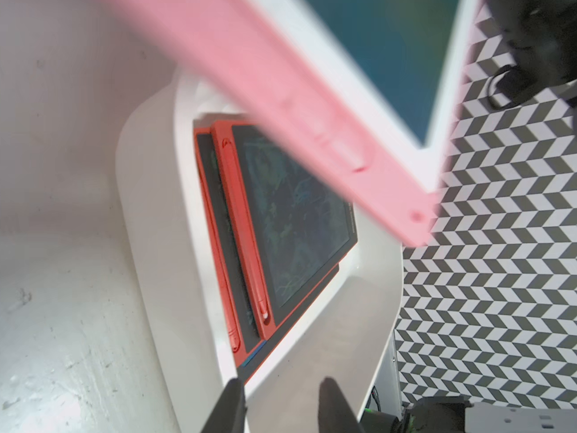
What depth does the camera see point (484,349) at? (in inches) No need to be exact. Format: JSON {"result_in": 24}
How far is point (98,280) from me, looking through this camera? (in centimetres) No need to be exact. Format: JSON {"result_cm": 14}
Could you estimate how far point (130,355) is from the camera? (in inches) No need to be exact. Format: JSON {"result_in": 6}
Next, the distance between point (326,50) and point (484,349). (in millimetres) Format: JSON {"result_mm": 714}
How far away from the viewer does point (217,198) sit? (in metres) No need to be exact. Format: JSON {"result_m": 0.18}
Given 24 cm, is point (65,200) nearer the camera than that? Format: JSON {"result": true}
